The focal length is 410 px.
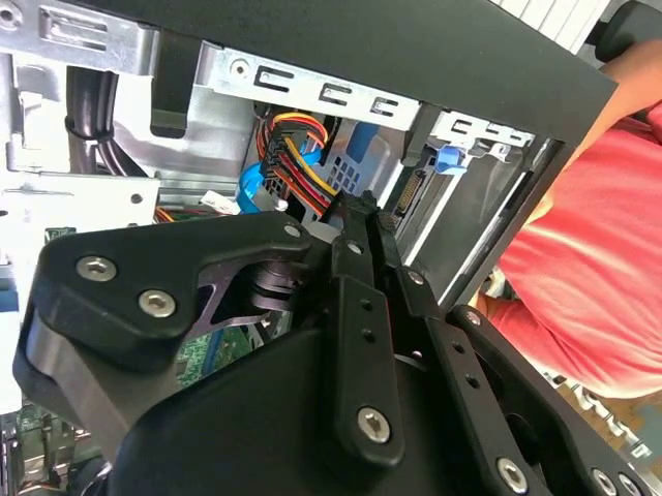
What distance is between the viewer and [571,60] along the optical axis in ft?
0.587

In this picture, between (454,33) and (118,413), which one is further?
(454,33)

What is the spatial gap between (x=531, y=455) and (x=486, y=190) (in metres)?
0.195

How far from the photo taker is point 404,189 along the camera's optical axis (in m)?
0.209

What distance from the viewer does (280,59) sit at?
10.9 centimetres

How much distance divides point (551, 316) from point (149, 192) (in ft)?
2.559

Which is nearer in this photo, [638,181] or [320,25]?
[320,25]

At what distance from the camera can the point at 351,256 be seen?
0.375 feet

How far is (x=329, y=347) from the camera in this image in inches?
3.09

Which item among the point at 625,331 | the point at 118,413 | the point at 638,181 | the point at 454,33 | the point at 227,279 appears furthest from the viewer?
the point at 625,331

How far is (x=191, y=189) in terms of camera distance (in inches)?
12.43

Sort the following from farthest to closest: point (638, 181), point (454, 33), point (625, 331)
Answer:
point (625, 331)
point (638, 181)
point (454, 33)

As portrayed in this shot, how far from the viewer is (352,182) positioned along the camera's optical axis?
0.226m

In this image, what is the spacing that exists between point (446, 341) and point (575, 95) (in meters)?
0.169

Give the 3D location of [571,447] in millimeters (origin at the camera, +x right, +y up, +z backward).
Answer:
(49, -41, -82)

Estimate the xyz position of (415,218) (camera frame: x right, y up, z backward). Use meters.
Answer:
(0.047, 0.015, -0.224)

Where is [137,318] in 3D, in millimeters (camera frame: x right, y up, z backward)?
(-31, -12, -65)

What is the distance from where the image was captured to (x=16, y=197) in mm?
103

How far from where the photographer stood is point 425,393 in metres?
0.085

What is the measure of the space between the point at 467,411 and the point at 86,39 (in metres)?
0.106

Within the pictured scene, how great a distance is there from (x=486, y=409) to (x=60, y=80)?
0.213 m

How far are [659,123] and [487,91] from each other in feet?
2.012
